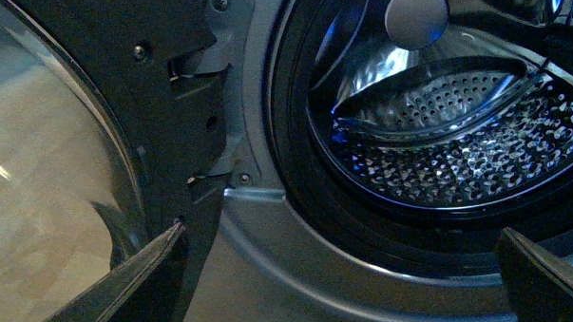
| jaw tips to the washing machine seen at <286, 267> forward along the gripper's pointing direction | 20.9 cm |
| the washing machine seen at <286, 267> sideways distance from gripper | left by 2.8 cm |
